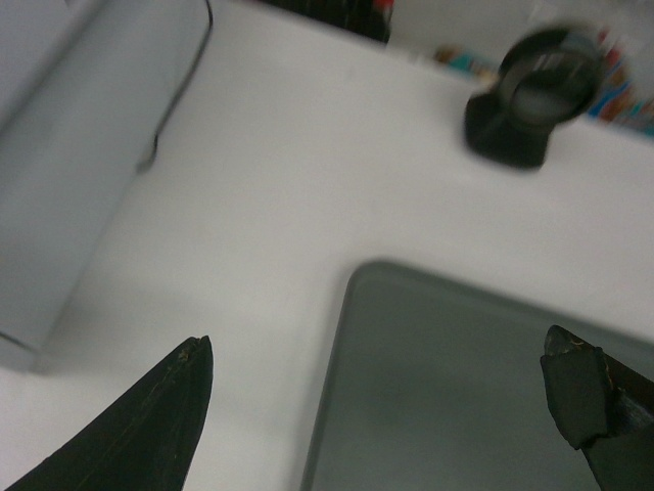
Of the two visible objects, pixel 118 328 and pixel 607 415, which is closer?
pixel 607 415

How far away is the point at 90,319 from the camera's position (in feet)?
0.940

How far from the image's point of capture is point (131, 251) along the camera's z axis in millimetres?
318

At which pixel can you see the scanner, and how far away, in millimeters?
[531,101], 381 millimeters

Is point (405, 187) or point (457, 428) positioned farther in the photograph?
point (405, 187)

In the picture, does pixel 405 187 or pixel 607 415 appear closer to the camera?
pixel 607 415

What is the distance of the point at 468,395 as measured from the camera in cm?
31.6

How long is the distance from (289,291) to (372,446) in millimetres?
129

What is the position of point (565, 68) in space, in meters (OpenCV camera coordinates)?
(0.197, -0.159, 0.350)

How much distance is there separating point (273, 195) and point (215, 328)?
0.432 feet

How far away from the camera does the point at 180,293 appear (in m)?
0.310

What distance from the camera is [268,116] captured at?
0.417 m

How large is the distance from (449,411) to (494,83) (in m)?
0.302

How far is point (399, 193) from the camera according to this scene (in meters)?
0.403

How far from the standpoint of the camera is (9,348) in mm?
244

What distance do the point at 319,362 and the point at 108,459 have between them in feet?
0.809

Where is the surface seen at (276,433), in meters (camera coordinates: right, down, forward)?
(-0.040, 0.122, 0.276)

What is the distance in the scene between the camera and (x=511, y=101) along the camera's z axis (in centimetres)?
38.4
